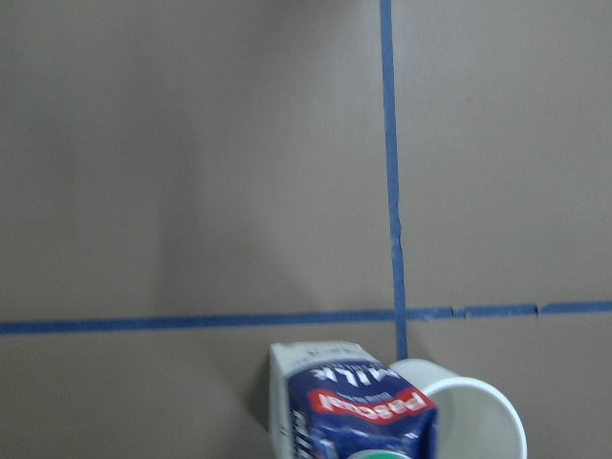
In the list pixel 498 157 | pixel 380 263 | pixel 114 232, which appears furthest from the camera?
pixel 498 157

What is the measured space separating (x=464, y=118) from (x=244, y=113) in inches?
7.82

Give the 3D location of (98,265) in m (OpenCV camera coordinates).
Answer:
(-0.163, 0.026, 0.349)

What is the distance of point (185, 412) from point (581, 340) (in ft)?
1.160

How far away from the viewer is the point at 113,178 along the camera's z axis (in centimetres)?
35.6

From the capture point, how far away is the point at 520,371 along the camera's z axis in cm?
39.4

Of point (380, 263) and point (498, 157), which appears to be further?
point (498, 157)

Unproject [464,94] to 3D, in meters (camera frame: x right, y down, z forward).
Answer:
(0.145, -0.126, 0.408)

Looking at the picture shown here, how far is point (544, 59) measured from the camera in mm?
422

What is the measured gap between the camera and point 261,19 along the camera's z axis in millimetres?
384

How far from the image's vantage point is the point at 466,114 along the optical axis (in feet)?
1.334

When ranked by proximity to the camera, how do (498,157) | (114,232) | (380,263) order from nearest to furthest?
(114,232) < (380,263) < (498,157)

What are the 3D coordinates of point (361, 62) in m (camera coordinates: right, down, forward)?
(0.049, -0.150, 0.395)

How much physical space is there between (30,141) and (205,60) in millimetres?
153

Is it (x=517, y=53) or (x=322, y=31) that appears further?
(x=517, y=53)

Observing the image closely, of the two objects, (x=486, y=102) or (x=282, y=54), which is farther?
(x=486, y=102)

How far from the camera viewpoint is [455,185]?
399 mm

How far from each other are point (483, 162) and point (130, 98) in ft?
1.020

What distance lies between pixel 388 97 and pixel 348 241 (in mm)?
135

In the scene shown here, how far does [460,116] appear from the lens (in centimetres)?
40.5

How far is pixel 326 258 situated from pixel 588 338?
255 mm

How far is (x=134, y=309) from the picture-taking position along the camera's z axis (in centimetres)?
35.1

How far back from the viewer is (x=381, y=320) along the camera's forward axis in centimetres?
37.9
